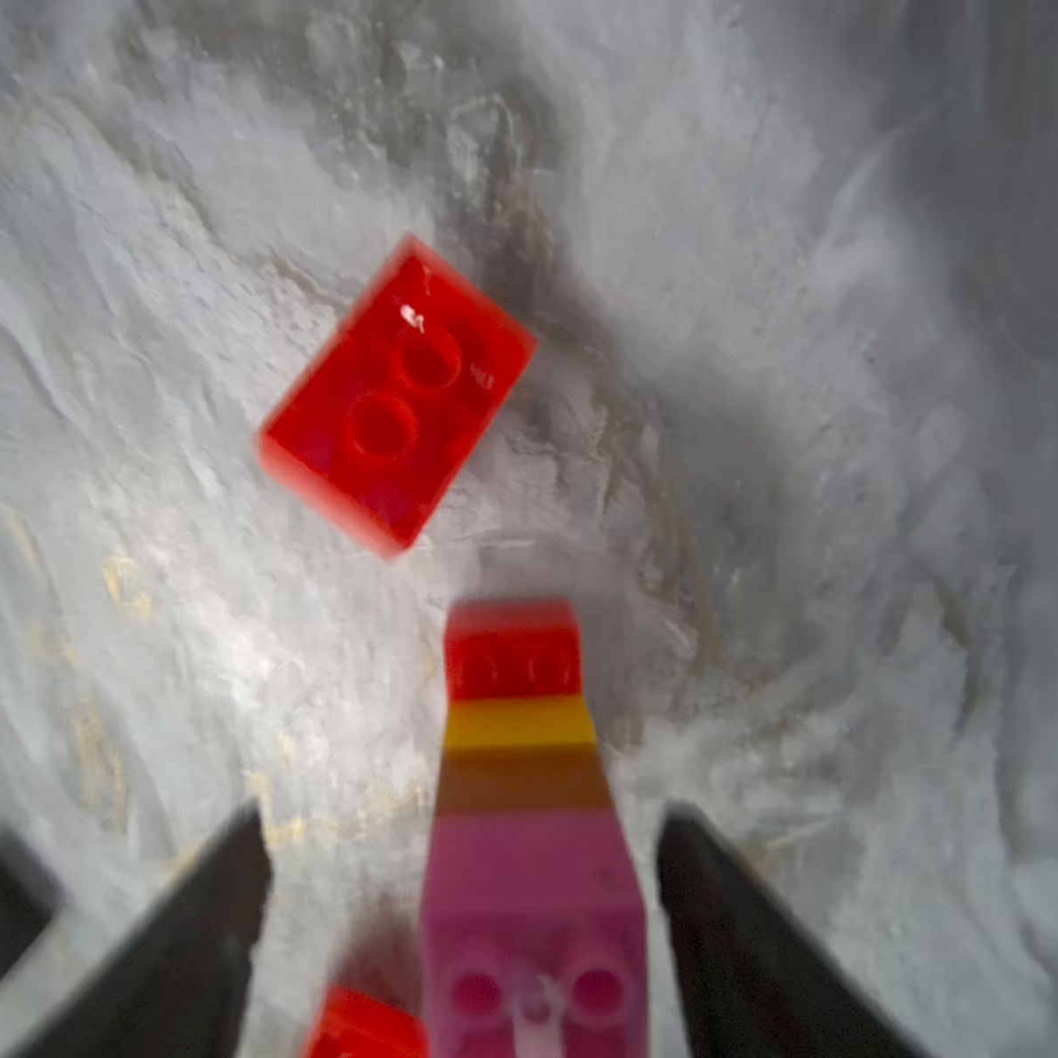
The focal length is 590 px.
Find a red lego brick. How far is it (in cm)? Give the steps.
Pixel: (370, 435)
Opposite edges: (318, 509), (481, 293)
Apparent size = sqrt((481 - 318)^2 + (509 - 293)^2) = 271 px
Actual size ≈ 5.2 cm
Distance = focal length * actual size / apparent size = 590 * 5.2 / 271 = 11.3 cm
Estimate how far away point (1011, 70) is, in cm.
13.1
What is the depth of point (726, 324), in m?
0.14
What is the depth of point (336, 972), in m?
0.17
